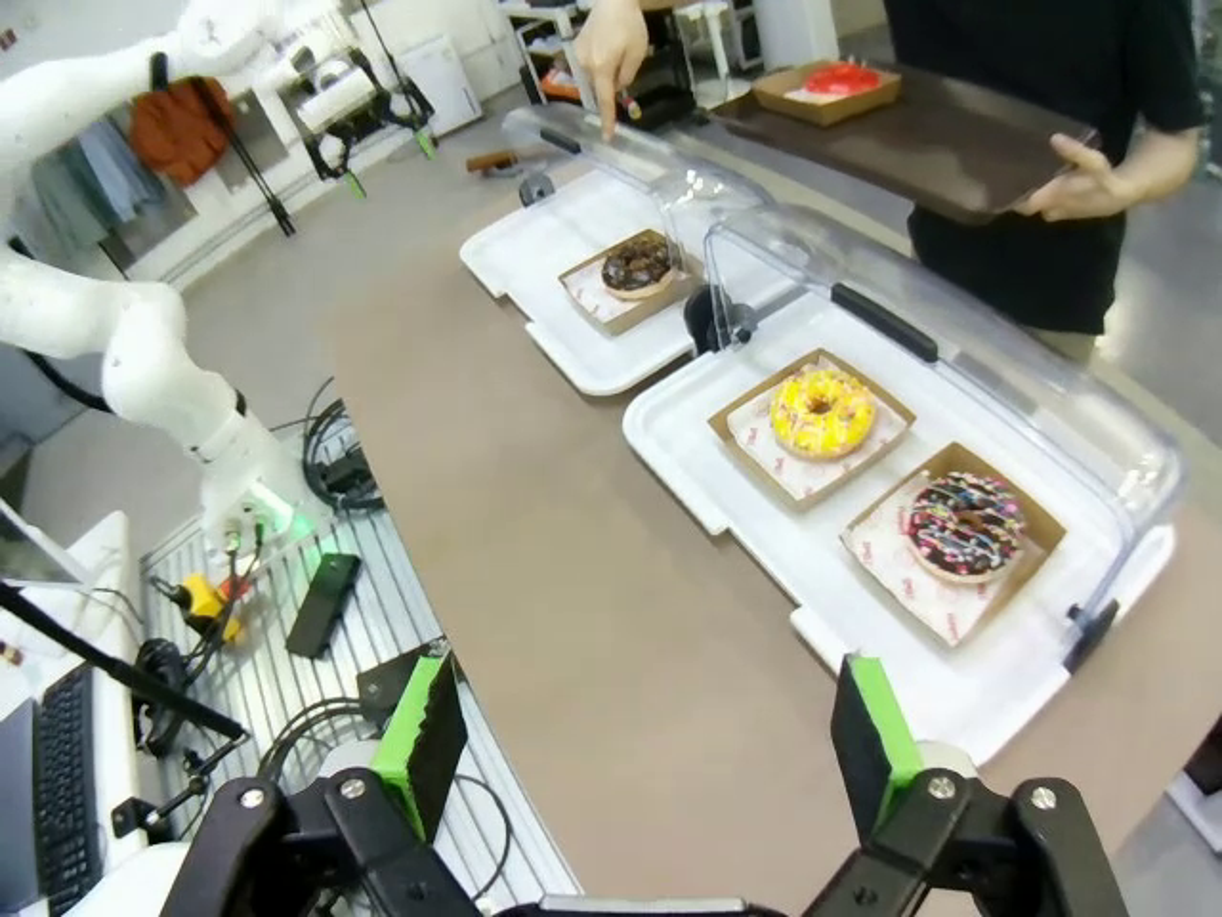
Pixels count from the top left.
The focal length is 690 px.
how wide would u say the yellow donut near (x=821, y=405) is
9.2 cm
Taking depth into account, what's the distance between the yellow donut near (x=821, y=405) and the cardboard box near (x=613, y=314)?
29.7 cm
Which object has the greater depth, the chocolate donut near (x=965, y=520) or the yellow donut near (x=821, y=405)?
The yellow donut
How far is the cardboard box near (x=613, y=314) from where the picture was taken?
79.9 cm
